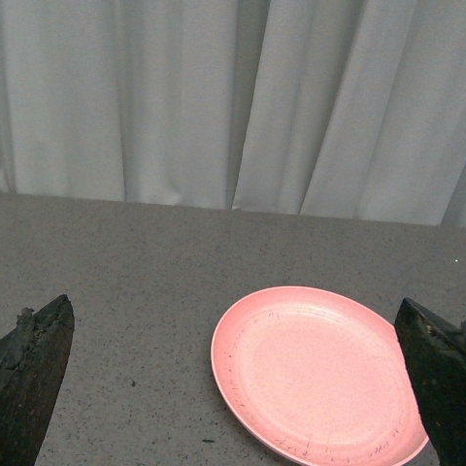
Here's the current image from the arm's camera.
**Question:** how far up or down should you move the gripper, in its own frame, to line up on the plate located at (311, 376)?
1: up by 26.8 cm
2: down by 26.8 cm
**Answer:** 2

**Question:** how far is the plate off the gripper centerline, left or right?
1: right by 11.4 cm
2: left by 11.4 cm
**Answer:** 1

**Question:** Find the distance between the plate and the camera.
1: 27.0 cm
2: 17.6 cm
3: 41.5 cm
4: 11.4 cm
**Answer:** 3

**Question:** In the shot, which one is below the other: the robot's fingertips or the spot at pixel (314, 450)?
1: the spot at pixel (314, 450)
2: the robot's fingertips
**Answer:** 1

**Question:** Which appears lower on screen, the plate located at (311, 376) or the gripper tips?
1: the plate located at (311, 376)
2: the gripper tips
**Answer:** 1

